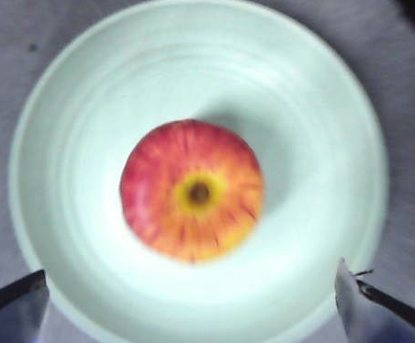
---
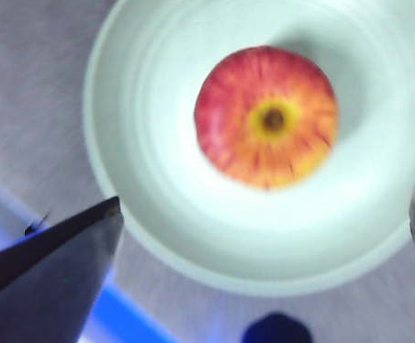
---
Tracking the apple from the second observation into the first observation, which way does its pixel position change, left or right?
left

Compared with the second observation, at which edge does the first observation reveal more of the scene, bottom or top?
top

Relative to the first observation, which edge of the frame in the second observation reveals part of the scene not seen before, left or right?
left

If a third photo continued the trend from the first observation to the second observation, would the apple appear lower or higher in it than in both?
higher

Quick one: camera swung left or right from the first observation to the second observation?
left

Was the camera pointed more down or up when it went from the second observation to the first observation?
up

